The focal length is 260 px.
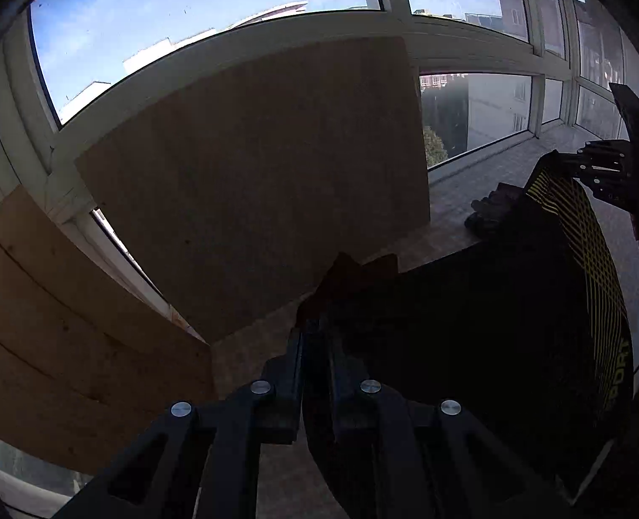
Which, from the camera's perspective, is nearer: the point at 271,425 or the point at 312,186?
the point at 271,425

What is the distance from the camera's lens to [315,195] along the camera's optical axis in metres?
0.371

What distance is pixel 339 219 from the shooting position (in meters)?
0.412

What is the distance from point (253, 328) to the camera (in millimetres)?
440

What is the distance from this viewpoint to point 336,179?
375 millimetres

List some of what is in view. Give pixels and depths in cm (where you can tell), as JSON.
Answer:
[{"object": "slatted wooden panel", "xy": [67, 340]}, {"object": "large wooden board", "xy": [252, 184], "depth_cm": 31.3}, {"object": "black garment", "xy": [467, 319], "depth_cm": 16.6}]

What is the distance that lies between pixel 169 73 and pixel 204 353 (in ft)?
1.419

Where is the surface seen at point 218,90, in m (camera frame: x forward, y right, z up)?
(0.235, -0.113, 0.194)

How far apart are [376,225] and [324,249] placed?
0.112m

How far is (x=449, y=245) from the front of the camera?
50.0 cm

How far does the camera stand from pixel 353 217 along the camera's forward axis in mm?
426

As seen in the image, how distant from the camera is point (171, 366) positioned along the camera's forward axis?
1.065ft

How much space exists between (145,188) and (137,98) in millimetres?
115

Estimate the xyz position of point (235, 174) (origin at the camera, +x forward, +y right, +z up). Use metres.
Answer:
(0.296, -0.103, 0.104)

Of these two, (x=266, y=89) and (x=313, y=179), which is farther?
(x=313, y=179)

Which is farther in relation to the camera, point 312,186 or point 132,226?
point 312,186

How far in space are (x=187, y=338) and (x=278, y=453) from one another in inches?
9.27

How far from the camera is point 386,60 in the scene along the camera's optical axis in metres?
0.314
